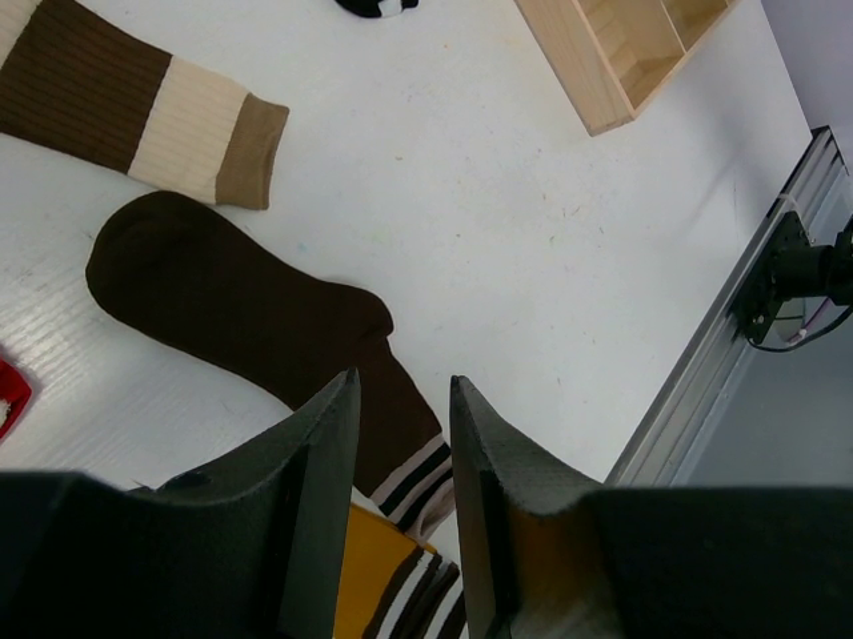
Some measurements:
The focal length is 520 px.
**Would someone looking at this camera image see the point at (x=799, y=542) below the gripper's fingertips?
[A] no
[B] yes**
[B] yes

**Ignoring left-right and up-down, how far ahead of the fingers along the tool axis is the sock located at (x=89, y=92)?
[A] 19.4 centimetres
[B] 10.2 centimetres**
[A] 19.4 centimetres

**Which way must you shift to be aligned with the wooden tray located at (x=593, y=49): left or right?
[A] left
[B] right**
[B] right

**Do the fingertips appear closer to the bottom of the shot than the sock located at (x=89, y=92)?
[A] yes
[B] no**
[A] yes

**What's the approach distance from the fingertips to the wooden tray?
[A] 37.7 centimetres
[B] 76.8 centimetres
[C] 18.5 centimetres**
[A] 37.7 centimetres

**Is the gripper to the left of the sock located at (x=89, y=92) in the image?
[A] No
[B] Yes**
[A] No

